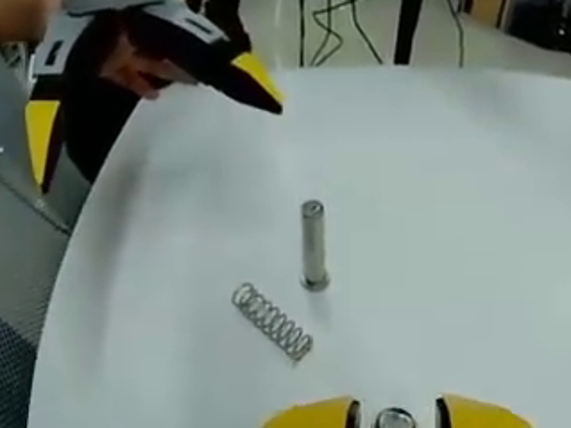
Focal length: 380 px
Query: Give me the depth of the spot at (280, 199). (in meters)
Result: ~0.293 meters
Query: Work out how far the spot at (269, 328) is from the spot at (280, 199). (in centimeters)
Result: ~11.8 centimeters
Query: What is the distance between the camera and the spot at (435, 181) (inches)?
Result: ~11.8 inches
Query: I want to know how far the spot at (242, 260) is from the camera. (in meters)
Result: ~0.247 meters
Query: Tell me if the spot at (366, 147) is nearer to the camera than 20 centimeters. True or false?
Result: False
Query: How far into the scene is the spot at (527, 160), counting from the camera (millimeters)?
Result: ~323 millimeters
